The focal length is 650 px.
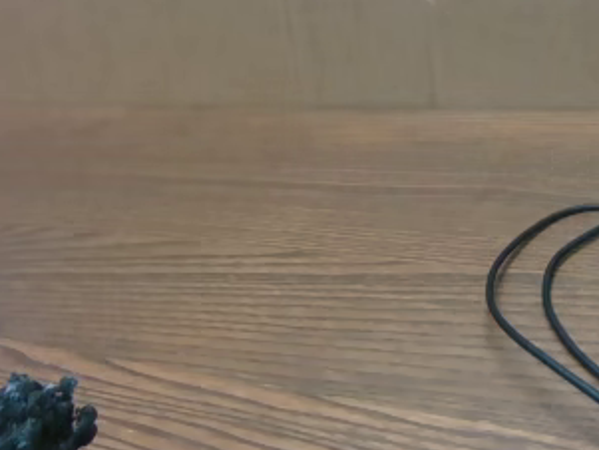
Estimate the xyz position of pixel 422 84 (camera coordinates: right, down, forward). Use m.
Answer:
(0.124, -0.140, 0.629)

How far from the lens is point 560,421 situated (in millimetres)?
301

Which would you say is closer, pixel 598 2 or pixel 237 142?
pixel 598 2

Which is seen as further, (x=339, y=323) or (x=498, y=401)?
(x=339, y=323)

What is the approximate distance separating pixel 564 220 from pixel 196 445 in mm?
277

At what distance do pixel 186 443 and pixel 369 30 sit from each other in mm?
429

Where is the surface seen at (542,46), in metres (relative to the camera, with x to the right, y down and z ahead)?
(0.222, -0.162, 0.558)

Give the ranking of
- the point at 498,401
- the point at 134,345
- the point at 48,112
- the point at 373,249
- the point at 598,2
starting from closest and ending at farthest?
1. the point at 498,401
2. the point at 134,345
3. the point at 373,249
4. the point at 598,2
5. the point at 48,112

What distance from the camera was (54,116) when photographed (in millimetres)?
827

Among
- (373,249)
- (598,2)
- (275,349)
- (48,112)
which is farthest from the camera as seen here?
(48,112)

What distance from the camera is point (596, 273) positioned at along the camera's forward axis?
0.380 metres

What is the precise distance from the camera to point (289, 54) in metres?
0.676

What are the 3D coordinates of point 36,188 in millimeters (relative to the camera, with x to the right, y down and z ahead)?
(-245, -36, 648)

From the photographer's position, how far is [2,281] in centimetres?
51.6

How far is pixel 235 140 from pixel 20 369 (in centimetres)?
30.9

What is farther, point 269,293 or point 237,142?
point 237,142

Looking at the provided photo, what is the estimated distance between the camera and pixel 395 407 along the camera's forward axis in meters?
0.333

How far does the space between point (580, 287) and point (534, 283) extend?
2.7 centimetres

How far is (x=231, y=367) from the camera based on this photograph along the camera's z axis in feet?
1.258

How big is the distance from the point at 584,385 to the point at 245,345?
0.191 meters

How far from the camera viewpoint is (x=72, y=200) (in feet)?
2.006

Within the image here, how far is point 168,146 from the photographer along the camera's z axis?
68.0cm

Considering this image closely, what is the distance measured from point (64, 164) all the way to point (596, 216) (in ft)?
1.693
